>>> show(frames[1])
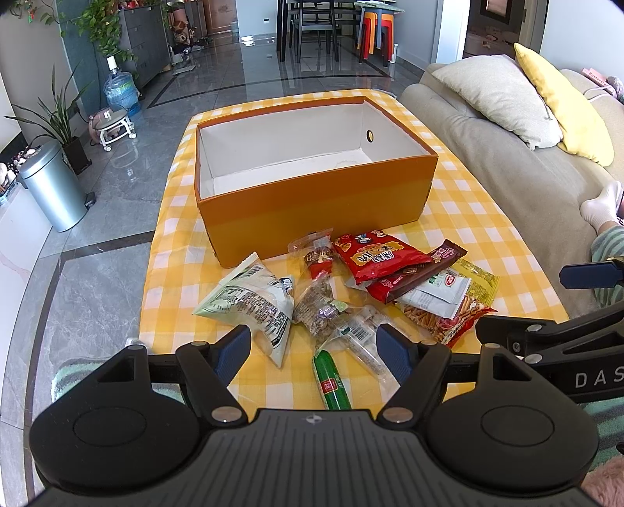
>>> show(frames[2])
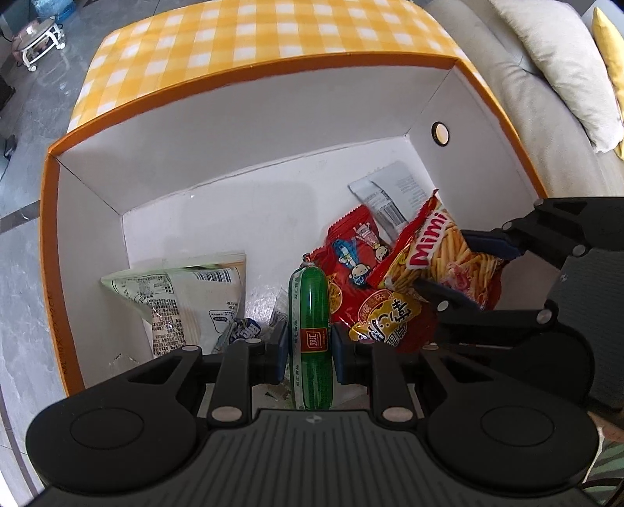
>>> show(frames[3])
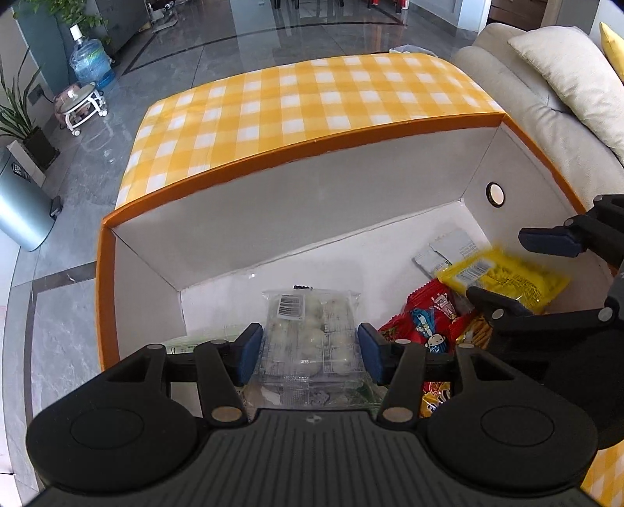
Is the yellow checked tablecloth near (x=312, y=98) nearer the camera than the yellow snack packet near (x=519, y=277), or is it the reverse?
The yellow snack packet

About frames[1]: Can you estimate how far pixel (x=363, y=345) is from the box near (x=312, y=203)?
Roughly 16.4 cm

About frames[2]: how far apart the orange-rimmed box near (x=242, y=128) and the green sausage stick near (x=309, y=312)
Roughly 13.2 cm

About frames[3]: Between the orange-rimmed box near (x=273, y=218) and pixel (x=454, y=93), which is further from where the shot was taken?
Pixel (x=454, y=93)

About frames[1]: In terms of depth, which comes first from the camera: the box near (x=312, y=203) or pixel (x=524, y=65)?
The box near (x=312, y=203)

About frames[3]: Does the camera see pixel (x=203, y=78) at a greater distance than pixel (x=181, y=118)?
Yep

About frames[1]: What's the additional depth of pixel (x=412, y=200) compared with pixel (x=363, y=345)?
Roughly 8.8 cm

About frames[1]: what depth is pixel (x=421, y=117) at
Roughly 84.0 cm

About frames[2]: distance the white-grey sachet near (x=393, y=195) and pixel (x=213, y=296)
Roughly 16.7 cm

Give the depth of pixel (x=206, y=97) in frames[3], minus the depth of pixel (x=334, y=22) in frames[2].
6.7 cm

